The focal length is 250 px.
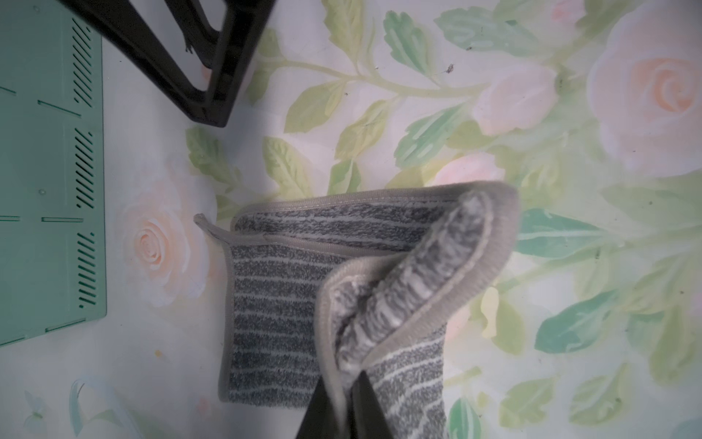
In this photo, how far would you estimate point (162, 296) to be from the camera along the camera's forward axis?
209mm

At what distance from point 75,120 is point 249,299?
0.19 meters

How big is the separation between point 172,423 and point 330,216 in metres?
0.22

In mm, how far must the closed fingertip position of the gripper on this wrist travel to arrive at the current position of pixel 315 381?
91

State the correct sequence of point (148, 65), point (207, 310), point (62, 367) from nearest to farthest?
point (148, 65), point (207, 310), point (62, 367)

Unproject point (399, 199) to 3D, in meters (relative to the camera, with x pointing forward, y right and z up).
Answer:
(0.157, 0.035, 0.017)

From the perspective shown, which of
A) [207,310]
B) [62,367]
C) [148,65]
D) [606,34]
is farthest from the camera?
[62,367]

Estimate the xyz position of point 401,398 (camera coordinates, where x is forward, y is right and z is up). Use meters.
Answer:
(0.100, 0.023, -0.065)

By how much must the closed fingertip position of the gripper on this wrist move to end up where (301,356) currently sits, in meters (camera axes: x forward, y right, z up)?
(0.075, -0.031, -0.033)

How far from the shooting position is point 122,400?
0.23 meters

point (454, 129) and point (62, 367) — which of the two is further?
point (62, 367)

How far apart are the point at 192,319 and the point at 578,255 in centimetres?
27.3

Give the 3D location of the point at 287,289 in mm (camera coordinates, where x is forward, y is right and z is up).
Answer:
(173, -41, -40)

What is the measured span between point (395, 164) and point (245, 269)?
13.0 cm

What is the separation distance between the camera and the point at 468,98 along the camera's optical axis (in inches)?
5.90

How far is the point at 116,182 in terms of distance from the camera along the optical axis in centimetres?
21.5

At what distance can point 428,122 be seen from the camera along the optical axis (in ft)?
0.51

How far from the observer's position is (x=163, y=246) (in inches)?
8.14

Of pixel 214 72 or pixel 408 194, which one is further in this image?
pixel 408 194

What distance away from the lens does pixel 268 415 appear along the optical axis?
7.44 inches

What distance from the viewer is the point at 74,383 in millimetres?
238

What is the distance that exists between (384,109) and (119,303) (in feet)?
0.89

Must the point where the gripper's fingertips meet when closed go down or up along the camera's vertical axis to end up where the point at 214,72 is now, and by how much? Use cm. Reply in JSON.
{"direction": "up", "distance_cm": 10.8}

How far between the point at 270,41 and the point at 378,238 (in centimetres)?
15.4

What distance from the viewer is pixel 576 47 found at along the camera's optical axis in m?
0.14

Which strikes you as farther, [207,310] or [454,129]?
[207,310]

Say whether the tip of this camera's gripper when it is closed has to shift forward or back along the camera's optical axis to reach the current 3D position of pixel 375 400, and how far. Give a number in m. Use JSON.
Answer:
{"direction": "back", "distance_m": 0.021}
